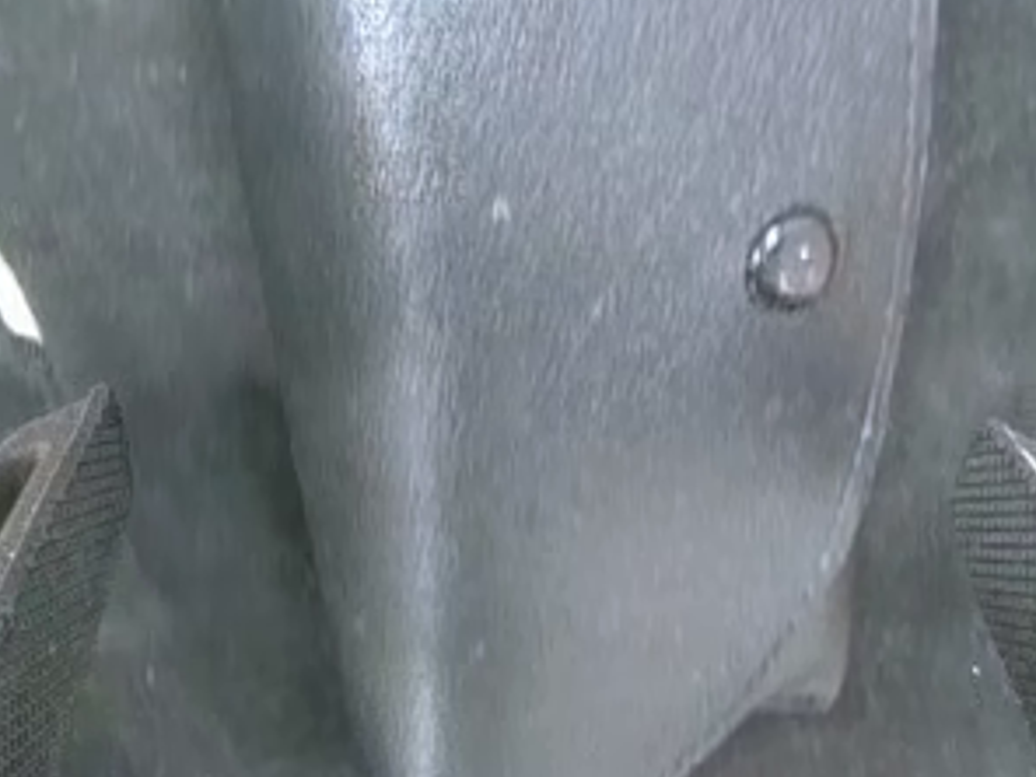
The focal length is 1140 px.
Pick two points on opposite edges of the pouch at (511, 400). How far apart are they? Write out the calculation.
Real size ≈ 6.3 cm
Edge pixels: (285, 400), (887, 400)
Size in the image = 887 − 285 = 602 px
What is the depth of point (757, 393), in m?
0.114
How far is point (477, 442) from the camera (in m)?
0.113
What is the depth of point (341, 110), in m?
0.098
